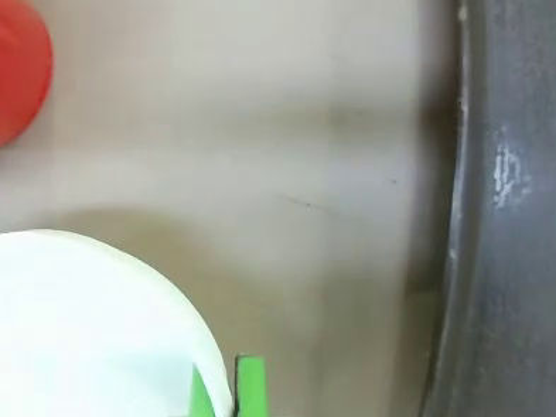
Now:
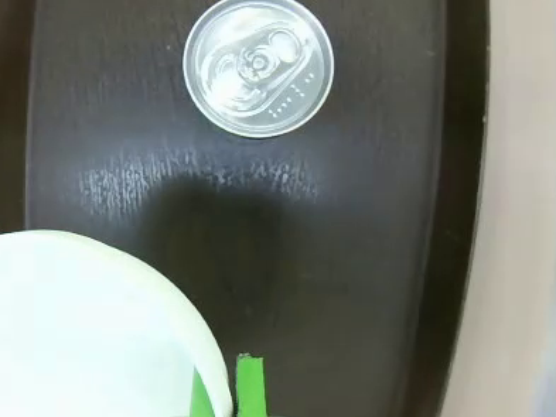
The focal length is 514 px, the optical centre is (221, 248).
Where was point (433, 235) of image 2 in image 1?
out of view
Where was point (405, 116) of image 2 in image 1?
out of view
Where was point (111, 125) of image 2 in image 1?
out of view
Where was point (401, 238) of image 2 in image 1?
out of view
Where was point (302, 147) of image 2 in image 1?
out of view
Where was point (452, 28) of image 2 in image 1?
out of view
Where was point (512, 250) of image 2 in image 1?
out of view
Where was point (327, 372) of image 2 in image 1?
out of view
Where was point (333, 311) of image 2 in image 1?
out of view
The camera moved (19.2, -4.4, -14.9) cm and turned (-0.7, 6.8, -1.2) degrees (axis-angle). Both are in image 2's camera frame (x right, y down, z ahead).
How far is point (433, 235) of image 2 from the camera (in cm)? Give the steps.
Same point in image 1: out of view, so can't triangulate
Depth ≈ 29.4 cm
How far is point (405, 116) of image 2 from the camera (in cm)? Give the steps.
Same point in image 1: out of view, so can't triangulate
Depth ≈ 28.2 cm
